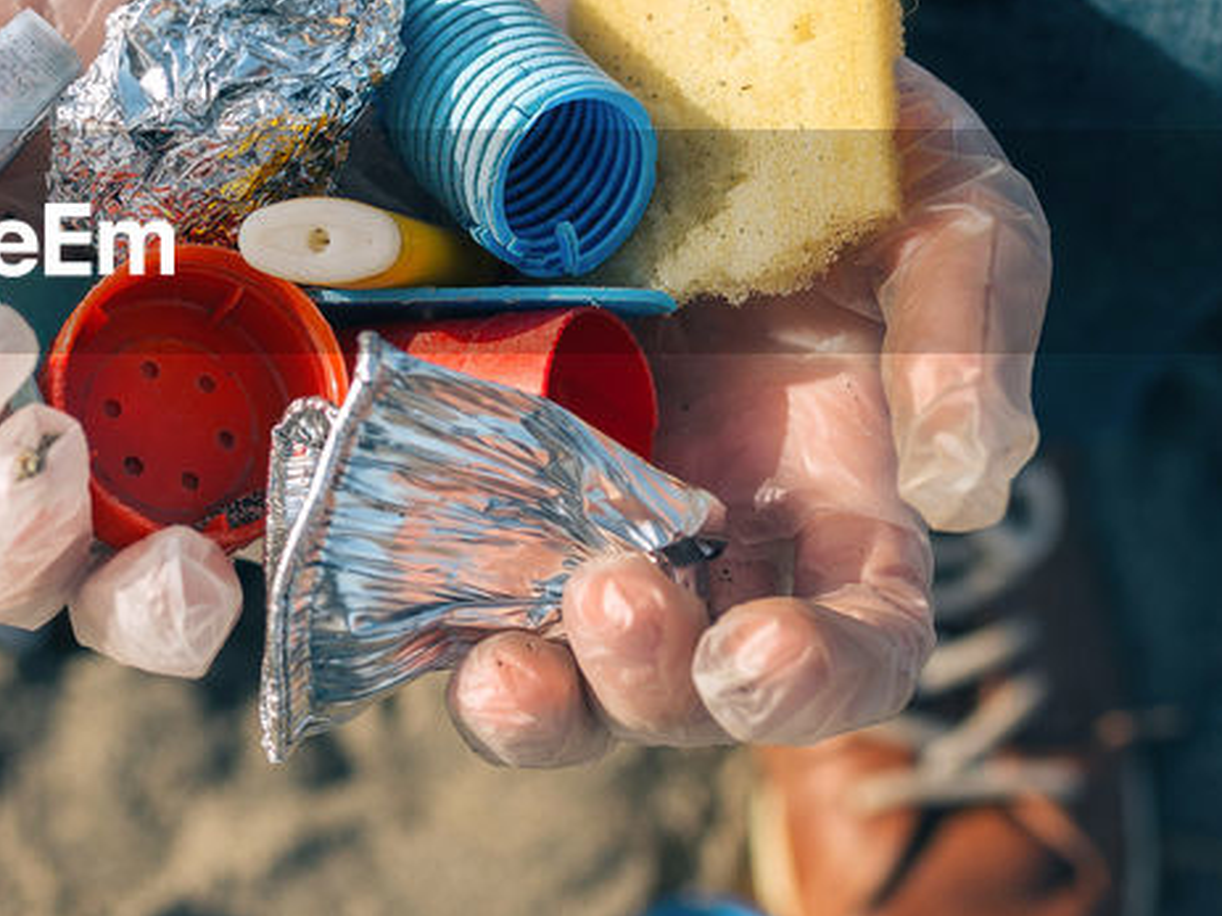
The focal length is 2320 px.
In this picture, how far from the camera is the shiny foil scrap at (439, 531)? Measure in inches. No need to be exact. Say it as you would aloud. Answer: eleven inches
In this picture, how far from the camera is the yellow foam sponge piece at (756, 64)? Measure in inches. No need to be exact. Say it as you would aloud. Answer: eleven inches
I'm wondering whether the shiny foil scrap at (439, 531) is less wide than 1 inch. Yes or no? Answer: no
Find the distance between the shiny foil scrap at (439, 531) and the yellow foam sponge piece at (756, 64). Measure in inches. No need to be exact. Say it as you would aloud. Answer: three inches
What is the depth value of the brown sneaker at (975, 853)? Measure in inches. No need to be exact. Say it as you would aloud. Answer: seventeen inches
